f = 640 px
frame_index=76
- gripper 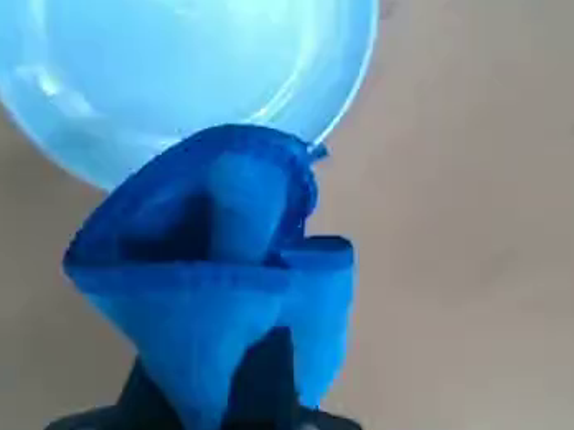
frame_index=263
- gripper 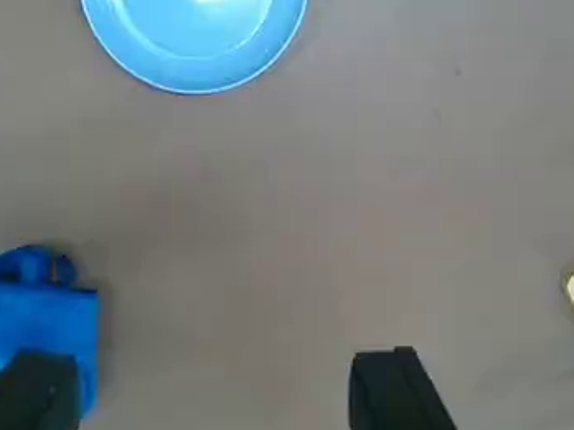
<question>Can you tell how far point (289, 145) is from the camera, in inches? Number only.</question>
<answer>24</answer>
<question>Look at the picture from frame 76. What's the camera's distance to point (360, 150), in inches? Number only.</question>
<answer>15</answer>
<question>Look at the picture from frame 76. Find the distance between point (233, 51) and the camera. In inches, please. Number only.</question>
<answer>13</answer>
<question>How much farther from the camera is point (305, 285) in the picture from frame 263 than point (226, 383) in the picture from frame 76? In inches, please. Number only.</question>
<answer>20</answer>
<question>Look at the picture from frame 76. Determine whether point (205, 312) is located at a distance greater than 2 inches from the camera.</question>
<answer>Yes.</answer>
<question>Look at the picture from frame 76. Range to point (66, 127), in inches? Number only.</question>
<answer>13</answer>
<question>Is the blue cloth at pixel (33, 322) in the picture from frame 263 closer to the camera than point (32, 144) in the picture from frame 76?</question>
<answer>No.</answer>
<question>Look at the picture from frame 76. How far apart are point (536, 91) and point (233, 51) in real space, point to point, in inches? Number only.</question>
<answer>7</answer>
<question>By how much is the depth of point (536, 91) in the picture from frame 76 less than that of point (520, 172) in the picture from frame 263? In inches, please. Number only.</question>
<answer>9</answer>
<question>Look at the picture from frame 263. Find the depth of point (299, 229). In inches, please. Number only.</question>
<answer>25</answer>
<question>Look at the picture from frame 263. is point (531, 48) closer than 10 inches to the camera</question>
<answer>No.</answer>
